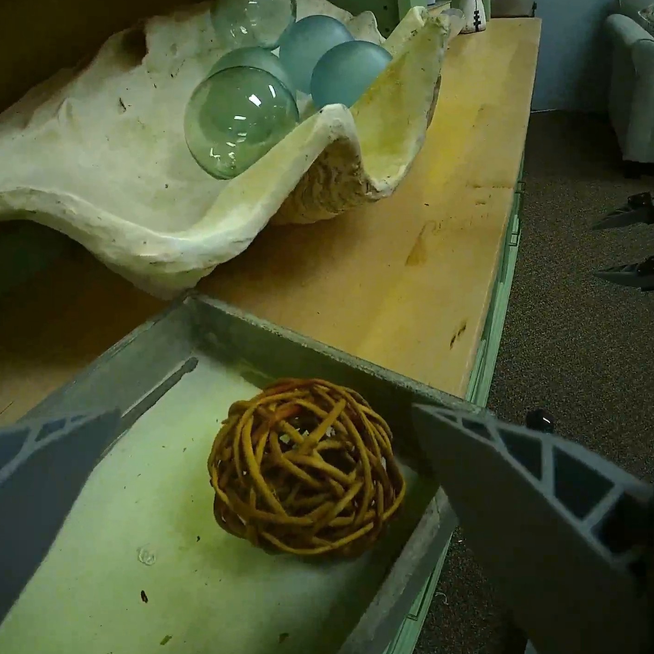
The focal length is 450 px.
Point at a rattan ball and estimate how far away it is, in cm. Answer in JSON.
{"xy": [306, 478], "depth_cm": 16.1}
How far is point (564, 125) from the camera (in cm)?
234.2
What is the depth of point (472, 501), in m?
0.083
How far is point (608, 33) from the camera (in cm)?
189.7
